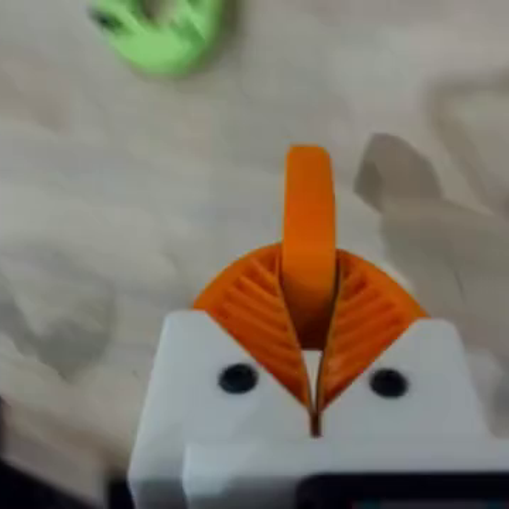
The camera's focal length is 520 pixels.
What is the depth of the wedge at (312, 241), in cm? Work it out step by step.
Physical span ~ 1.8 cm
Endpoints: (282, 241), (334, 241)
Span in pixels = 334 - 282 = 52 px
Depth = focal length * physical span / span in pixels = 520 * 1.8 / 52 = 18.0 cm
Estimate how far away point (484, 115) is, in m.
0.298
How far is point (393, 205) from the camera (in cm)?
32.5
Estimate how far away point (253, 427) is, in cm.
12.9
